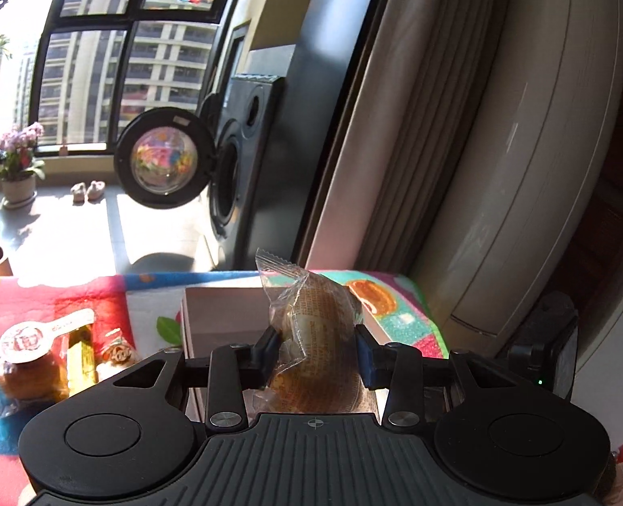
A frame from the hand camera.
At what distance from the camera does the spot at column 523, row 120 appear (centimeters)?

46.1 centimeters

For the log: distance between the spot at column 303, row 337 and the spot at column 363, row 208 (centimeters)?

47.9 centimeters

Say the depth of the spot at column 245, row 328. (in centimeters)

32.2 centimeters

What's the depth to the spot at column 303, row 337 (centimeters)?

12.6 centimeters

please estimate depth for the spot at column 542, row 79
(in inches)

15.6 inches

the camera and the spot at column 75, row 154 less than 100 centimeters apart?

No

